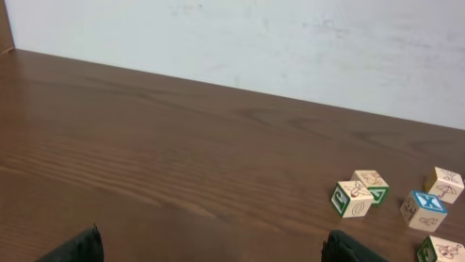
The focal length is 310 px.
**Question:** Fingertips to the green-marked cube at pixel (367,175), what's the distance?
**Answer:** about 12.9 in

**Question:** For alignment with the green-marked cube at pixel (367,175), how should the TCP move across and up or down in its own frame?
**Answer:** right 7.3 in, down 5.1 in

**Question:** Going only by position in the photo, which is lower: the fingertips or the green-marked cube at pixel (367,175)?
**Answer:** the fingertips

